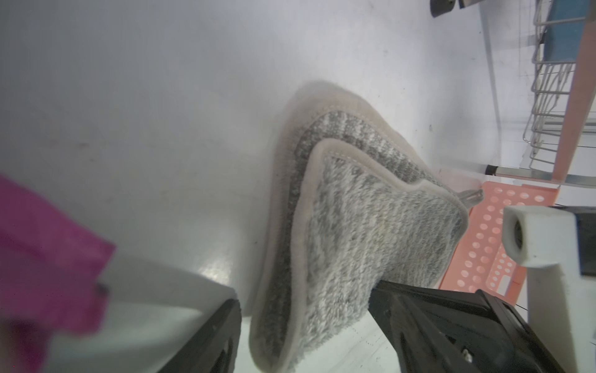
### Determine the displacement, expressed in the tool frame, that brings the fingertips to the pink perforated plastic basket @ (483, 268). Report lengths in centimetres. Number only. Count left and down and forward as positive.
[-23.9, 12.8, 13.7]

